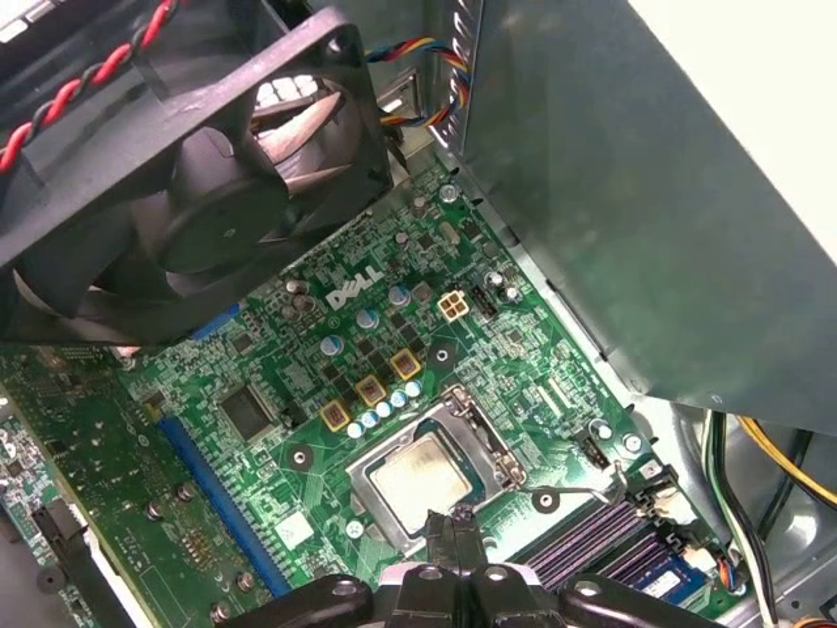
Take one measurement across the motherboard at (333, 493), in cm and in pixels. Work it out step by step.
Physical span ≈ 18.5 cm
Endpoints: (129, 582), (598, 378)
Span in the image = √((598 - 129)² + (582 - 378)²) = 511 px
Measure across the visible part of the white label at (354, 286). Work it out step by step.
Physical span ≈ 2.5 cm
Endpoints: (331, 304), (376, 271)
Span in the image = √((376 - 331)² + (304 - 271)²) = 56 px
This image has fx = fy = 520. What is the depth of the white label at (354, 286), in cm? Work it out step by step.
Distance = focal length × physical span / span in the image = 520 × 2.5 / 56 = 23.2 cm
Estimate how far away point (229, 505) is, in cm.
21.7
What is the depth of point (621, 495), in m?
0.215
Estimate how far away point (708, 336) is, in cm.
13.4
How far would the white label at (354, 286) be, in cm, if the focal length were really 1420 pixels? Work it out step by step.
Distance = focal length × physical span / span in the image = 1420 × 2.5 / 56 = 63.4 cm
